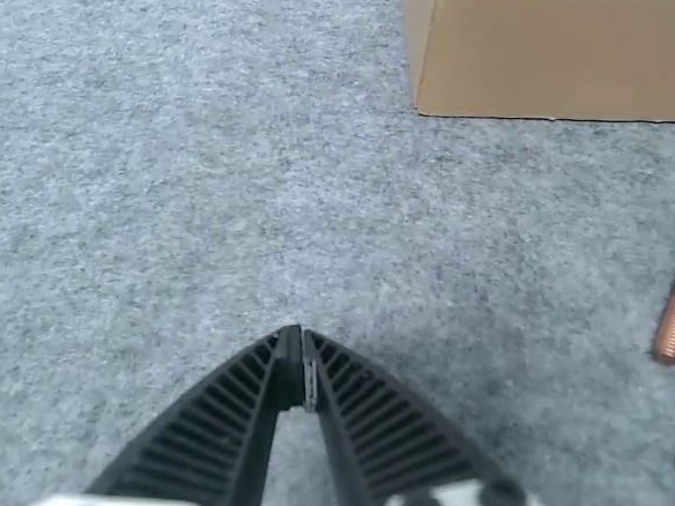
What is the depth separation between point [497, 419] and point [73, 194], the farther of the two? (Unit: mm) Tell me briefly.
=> About 50 millimetres.
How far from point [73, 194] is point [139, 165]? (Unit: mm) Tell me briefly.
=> Looks like 30 millimetres.
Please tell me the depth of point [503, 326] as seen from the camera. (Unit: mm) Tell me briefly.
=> About 196 millimetres.
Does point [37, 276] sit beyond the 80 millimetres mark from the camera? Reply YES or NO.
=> YES.
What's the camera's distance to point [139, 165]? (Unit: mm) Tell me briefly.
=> 236 millimetres.
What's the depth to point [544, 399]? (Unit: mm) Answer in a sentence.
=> Point [544, 399] sits about 181 millimetres away.
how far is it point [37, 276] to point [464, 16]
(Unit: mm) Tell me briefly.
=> ~198 millimetres
